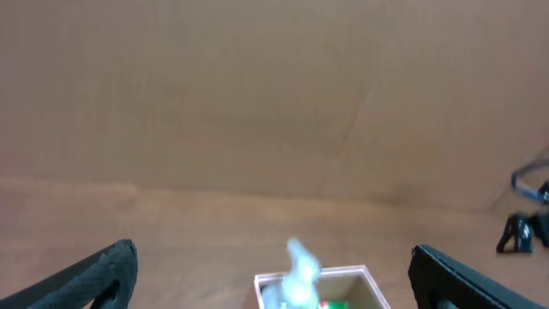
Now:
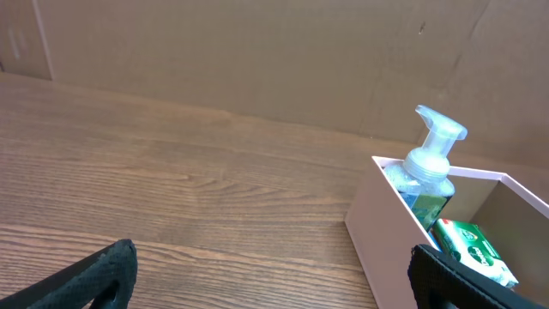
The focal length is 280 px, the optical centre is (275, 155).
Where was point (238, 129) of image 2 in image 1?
[144, 210]
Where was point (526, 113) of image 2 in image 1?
[400, 170]
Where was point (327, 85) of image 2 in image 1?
[233, 158]
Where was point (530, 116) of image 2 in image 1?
[403, 171]
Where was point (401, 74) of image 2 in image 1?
[299, 147]
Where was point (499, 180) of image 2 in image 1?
[358, 275]
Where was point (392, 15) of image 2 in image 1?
[287, 102]
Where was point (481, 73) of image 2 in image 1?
[365, 143]
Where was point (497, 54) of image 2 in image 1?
[376, 130]
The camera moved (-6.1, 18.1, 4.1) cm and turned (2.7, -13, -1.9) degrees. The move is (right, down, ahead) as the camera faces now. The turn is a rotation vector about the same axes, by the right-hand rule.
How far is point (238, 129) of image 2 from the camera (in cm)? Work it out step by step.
Same point in image 1: (144, 210)
Lens distortion: small
Without the rotation = (144, 210) rotated by (-2.7, 13, 1.9) degrees = (212, 216)
Parallax in y = 216 - 129 = 87 px
Pixels from centre = 216 - 155 = 61 px
Depth = (focal length * move down - pixels from centre * move ahead) / parallax = (280 * 18.1 - 61 * 4.1) / 87 = (5068 - 250.1) / 87 = 4817.9 / 87 = 55.4 cm
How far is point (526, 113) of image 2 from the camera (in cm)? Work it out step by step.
Same point in image 1: (400, 170)
Lens distortion: small
Without the rotation = (400, 170) rotated by (-2.7, 13, 1.9) degrees = (486, 192)
Parallax in y = 192 - 113 = 79 px
Pixels from centre = 192 - 155 = 37 px
Depth = (focal length * move down - pixels from centre * move ahead) / parallax = (280 * 18.1 - 37 * 4.1) / 79 = (5068 - 151.7) / 79 = 4916.3 / 79 = 62.2 cm
